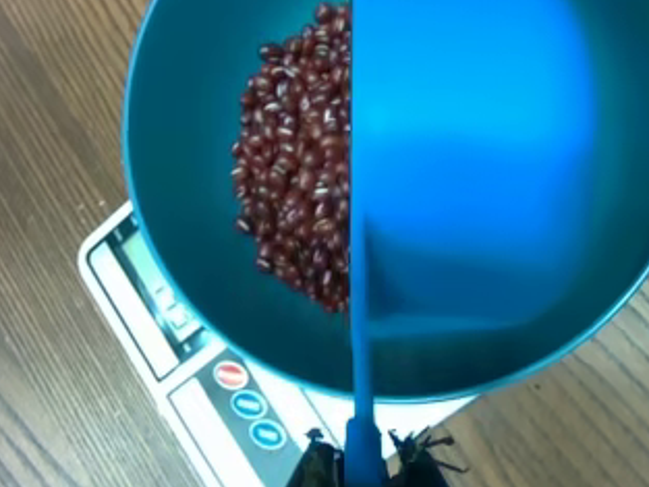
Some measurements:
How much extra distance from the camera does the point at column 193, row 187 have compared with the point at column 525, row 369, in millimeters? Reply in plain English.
Estimated 64 mm.
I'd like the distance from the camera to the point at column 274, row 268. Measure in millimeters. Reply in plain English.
It's 243 mm away.
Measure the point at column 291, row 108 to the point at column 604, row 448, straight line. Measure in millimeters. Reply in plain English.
approx 180 mm
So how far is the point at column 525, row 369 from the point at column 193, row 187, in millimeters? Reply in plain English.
Around 127 mm, point to point.
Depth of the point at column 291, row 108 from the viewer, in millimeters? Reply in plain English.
I'd estimate 244 mm.
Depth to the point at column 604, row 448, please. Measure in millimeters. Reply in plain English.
Depth: 258 mm.
